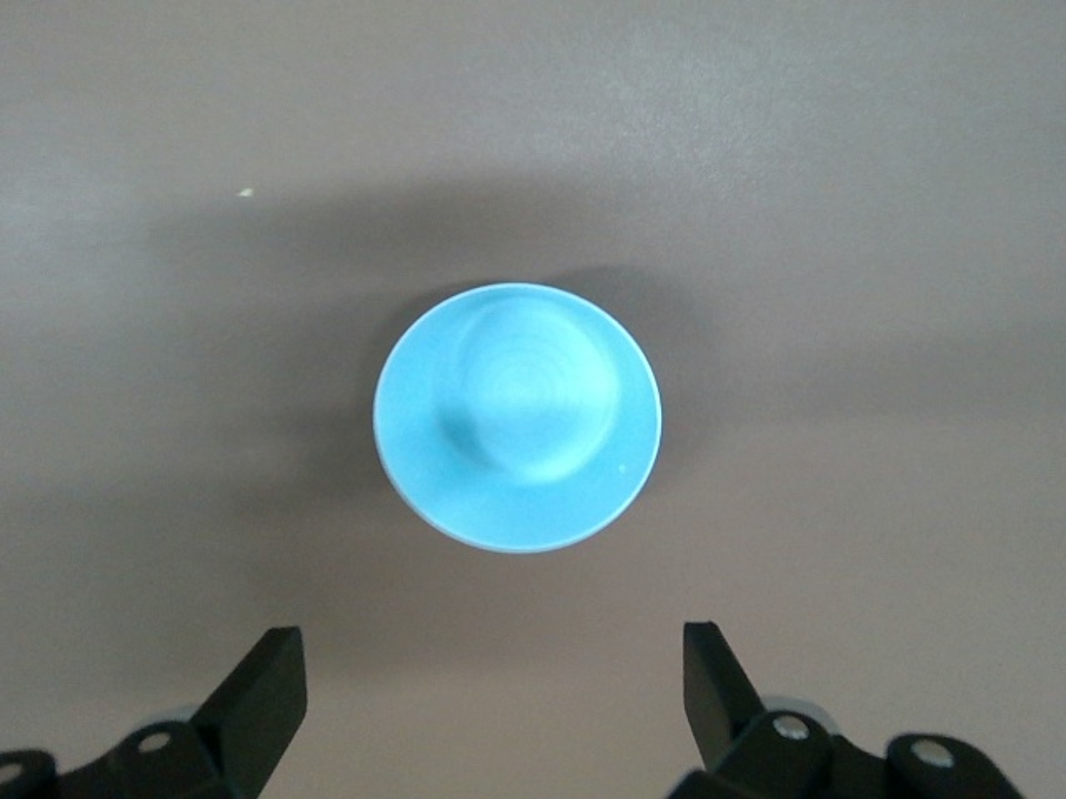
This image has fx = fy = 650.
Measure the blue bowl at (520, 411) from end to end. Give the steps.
Physical size ~ 12.5 cm
Endpoints: (373, 417), (660, 417)
Size in pixels = 660 - 373 = 287 px
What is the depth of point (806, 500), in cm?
32.7
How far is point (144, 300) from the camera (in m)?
0.30
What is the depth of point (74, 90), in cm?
27.6
